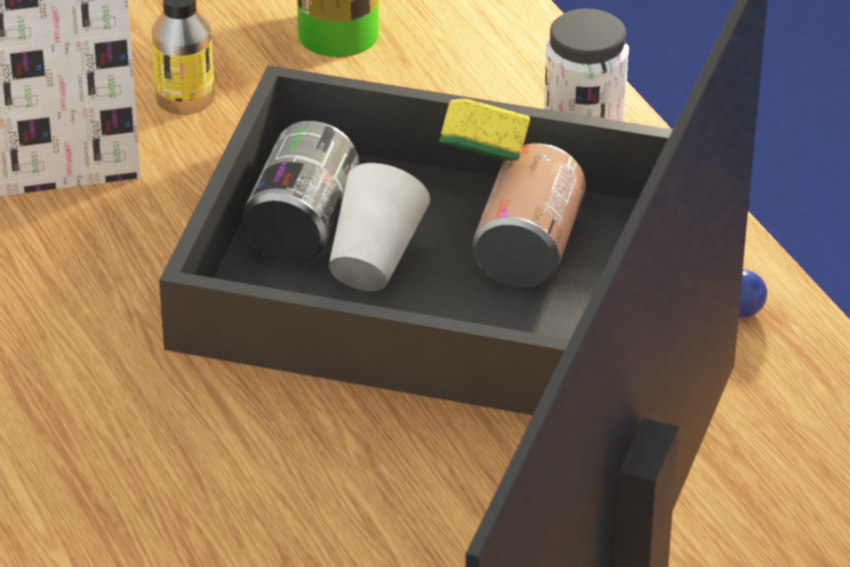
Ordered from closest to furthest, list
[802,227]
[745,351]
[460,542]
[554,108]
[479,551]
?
[479,551] → [460,542] → [745,351] → [554,108] → [802,227]

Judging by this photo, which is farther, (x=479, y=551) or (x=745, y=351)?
(x=745, y=351)

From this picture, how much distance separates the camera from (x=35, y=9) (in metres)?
2.543

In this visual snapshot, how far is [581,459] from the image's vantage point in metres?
1.878

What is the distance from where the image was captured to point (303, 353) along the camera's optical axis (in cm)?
247.0

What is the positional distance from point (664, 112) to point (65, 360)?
167.9cm

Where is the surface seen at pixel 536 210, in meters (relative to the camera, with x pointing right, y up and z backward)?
(0.091, 0.060, -2.528)

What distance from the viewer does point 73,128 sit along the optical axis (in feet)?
8.627

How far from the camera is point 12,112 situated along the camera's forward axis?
2.605 m

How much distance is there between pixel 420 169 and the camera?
268.5 centimetres

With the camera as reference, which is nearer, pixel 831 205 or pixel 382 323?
pixel 382 323

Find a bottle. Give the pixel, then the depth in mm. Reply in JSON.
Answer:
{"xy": [182, 58], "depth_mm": 2710}

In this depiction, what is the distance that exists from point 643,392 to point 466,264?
580 millimetres

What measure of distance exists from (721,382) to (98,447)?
0.494 meters

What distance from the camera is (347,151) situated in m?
2.610

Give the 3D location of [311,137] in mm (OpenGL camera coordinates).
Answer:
(-96, 123, -2598)

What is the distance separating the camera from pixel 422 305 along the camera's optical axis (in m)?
2.547

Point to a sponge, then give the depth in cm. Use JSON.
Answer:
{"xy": [484, 129], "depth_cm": 253.1}

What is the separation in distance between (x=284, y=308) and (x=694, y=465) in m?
0.347
